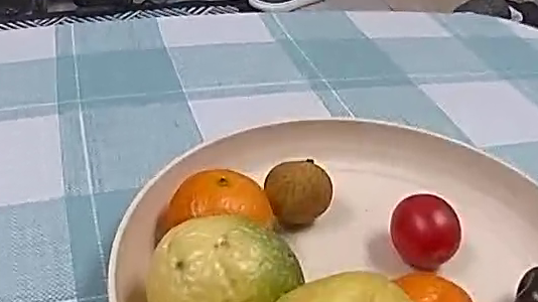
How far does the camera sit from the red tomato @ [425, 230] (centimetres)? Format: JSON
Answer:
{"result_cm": 28.5}
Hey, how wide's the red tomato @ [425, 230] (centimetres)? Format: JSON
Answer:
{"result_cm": 3.5}
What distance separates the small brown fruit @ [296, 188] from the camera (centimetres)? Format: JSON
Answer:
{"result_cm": 29.5}
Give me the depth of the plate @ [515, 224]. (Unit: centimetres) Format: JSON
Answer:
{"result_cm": 32.4}
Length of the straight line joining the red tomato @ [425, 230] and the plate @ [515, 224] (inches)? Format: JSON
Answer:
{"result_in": 2.7}
